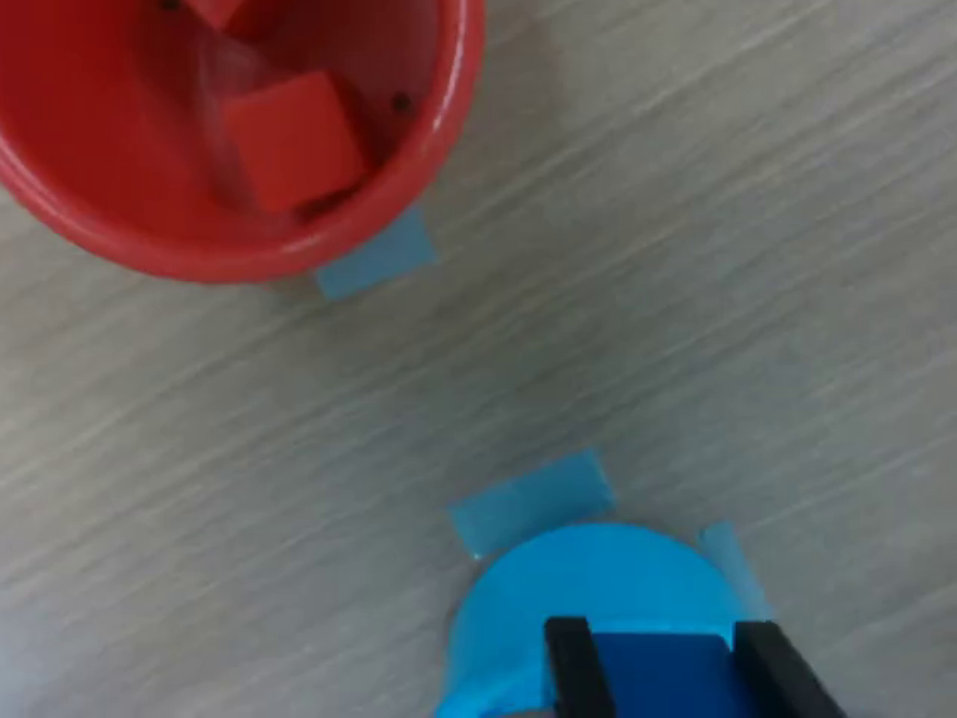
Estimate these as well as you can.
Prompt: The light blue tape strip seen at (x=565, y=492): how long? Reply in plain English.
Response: 1.7 in, roughly.

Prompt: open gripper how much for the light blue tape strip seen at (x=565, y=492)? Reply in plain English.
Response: 0.7 in wide.

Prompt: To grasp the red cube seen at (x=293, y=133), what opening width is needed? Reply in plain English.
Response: Approximately 1.0 in.

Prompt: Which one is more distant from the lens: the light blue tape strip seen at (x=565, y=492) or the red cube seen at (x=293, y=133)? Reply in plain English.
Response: The light blue tape strip lies farther out.

